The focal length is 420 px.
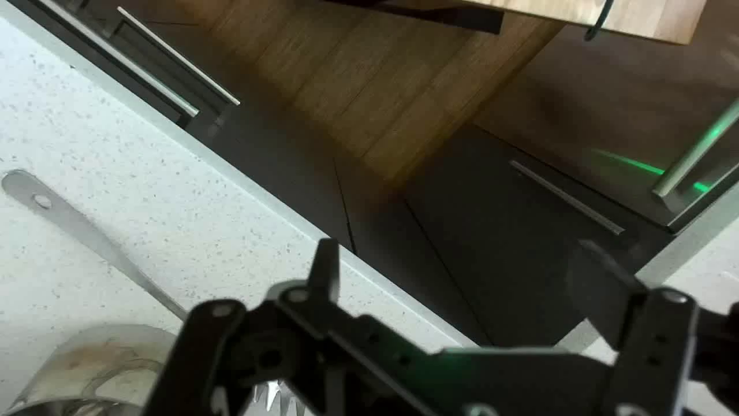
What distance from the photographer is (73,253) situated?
374 millimetres

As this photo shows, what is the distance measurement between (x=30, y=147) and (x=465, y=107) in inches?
46.23

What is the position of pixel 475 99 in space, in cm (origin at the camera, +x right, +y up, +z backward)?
(32.1, 34.4, -132.5)

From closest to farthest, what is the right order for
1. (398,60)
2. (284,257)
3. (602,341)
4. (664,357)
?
(664,357), (284,257), (602,341), (398,60)

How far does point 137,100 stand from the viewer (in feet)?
1.147

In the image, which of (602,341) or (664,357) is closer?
(664,357)

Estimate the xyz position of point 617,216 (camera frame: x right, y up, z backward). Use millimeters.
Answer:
(379, -10, -657)

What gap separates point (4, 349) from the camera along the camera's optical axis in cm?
39.9

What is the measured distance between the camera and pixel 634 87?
2.803ft

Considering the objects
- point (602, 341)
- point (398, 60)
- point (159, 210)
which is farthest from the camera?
point (398, 60)

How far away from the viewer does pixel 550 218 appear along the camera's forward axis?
77.2cm

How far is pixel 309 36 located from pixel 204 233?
37.53 inches

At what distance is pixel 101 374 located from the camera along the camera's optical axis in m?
0.339

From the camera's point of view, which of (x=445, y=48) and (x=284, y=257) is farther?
(x=445, y=48)

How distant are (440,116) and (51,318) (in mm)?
1134

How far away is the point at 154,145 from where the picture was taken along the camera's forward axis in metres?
0.350

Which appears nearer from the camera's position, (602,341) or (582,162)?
(602,341)

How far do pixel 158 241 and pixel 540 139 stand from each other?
85.8cm

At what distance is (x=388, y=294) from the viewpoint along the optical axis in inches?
17.34

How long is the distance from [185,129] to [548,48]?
121.6 centimetres

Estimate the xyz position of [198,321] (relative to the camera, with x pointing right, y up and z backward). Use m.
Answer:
(-0.042, -0.027, -0.104)

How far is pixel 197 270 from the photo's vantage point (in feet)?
1.307

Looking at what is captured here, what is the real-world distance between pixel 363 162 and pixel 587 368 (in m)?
1.270
